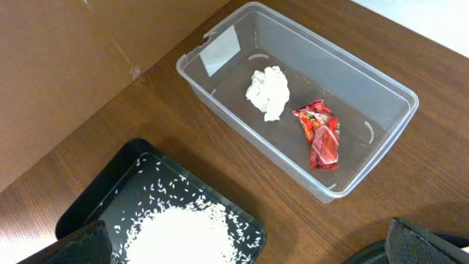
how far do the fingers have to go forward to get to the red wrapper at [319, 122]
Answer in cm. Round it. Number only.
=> 33
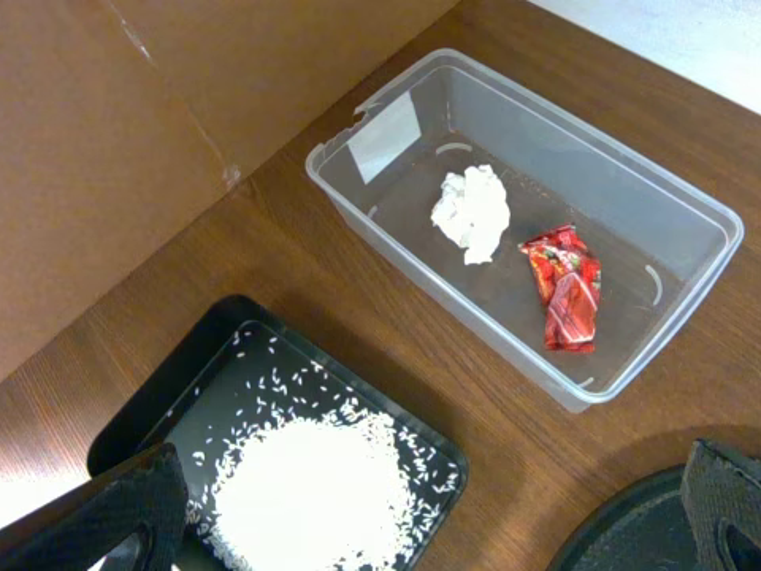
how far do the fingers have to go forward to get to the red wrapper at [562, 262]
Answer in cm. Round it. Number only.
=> 34
